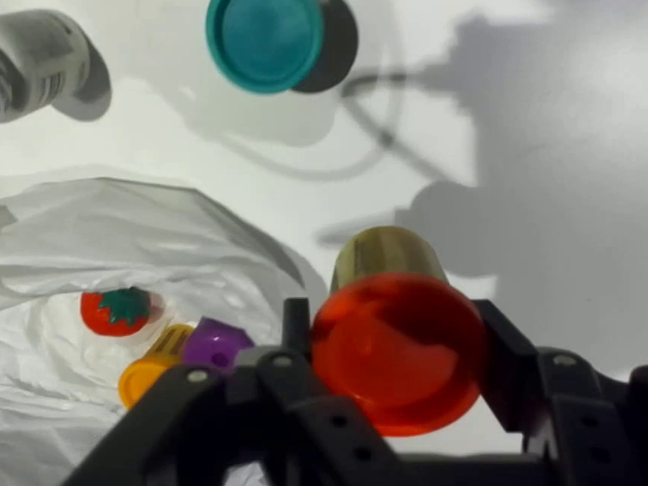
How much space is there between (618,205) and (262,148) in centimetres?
19.5

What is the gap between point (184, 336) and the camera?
0.376 m

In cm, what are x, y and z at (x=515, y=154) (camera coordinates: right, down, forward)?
(10.0, -4.7, 30.0)

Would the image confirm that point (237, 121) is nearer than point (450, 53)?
No

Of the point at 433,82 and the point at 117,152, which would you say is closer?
the point at 433,82

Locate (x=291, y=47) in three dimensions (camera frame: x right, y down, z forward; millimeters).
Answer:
(-14, -84, 238)

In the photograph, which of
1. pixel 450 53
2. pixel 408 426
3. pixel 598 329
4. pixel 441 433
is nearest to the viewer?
pixel 408 426

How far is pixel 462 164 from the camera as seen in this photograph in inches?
12.05

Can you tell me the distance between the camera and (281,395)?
0.110 m

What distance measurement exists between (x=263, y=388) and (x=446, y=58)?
21.9 cm

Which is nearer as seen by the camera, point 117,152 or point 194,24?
point 194,24

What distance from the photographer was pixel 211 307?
30.0 centimetres

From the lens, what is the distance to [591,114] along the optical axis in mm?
285

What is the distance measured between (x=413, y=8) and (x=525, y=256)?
15.1cm

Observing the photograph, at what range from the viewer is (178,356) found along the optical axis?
0.354 m

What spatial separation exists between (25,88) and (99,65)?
63 millimetres

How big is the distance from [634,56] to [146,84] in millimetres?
248

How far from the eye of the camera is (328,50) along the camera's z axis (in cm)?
28.7

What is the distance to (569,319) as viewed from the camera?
0.343 meters

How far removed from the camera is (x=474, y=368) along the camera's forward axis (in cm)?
14.9

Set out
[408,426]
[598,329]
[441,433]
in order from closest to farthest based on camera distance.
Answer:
1. [408,426]
2. [598,329]
3. [441,433]

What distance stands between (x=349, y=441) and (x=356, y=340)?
0.187ft

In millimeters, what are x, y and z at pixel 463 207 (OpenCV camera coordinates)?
(78, -20, 318)
